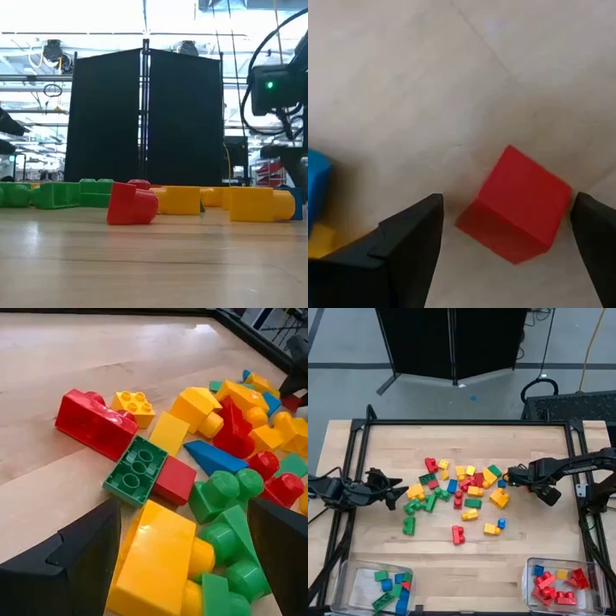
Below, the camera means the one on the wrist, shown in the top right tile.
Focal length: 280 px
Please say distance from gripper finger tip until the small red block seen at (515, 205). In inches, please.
Roughly 0.6 inches

